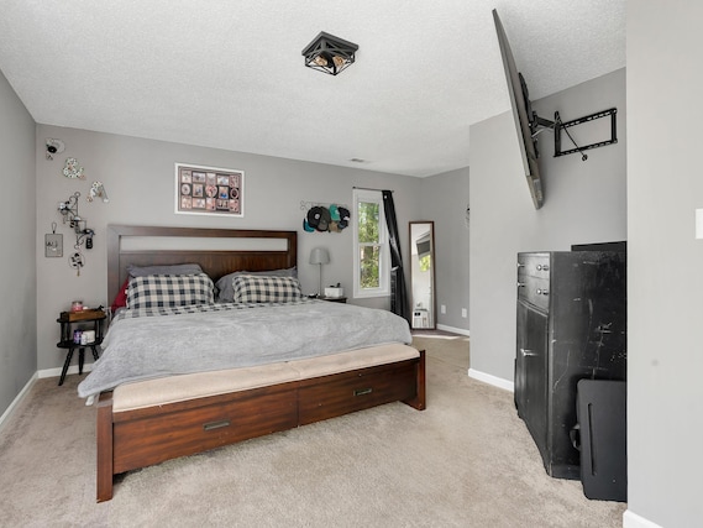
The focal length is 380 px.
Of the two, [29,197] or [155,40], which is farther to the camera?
[29,197]

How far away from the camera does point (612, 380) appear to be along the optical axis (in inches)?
80.2

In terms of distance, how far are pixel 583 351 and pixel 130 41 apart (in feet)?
10.5

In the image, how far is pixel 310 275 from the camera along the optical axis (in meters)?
5.20

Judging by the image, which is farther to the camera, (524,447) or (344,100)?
(344,100)

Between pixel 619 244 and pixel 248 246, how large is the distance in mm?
3807

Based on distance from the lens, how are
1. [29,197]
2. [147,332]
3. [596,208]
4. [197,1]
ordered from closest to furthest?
1. [197,1]
2. [147,332]
3. [596,208]
4. [29,197]

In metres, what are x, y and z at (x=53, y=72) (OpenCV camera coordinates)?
(-2.12, -1.36, 2.69)

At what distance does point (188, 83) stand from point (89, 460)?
2.61 m

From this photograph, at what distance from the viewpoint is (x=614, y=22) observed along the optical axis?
216cm

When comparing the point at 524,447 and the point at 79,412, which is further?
the point at 79,412

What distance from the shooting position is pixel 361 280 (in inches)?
230

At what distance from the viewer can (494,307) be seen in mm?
3578

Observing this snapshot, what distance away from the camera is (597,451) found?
6.22ft

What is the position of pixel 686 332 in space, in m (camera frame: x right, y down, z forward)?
(1.28, 0.26, 1.45)

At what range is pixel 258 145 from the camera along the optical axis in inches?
175

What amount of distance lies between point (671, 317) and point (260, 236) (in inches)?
161

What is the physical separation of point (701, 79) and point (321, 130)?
308 centimetres

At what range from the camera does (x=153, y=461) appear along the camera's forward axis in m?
1.99

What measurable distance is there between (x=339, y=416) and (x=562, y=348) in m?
1.50

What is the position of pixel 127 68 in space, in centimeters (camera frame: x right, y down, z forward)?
(-155, -136, 263)

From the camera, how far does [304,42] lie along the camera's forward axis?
2.33m

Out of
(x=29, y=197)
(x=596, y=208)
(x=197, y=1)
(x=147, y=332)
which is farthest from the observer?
(x=29, y=197)
